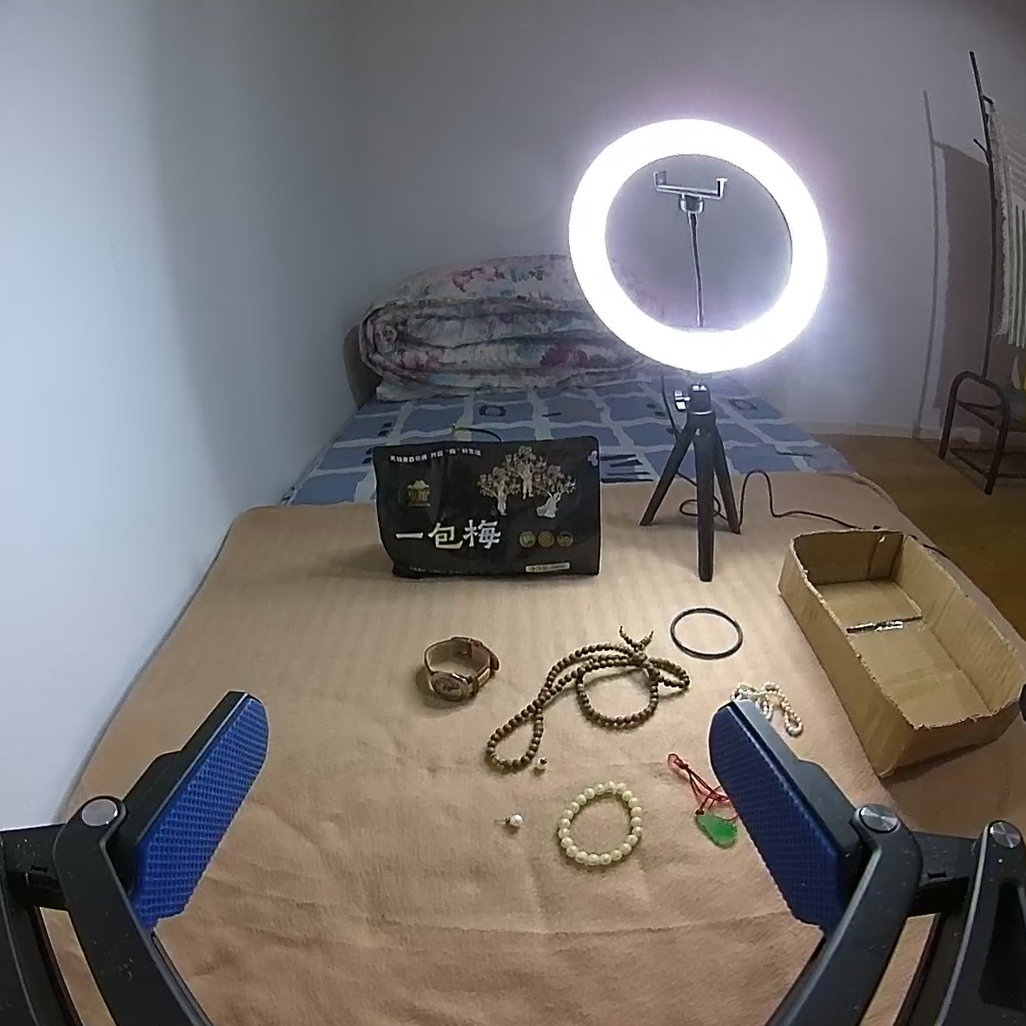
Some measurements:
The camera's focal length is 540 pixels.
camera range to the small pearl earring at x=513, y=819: 32.5 cm
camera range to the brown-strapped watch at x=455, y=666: 46.4 cm
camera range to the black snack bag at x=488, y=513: 55.8 cm
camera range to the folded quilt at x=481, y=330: 120.9 cm
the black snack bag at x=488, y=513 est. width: 14.4 cm
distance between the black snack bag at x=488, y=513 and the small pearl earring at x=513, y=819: 31.9 cm
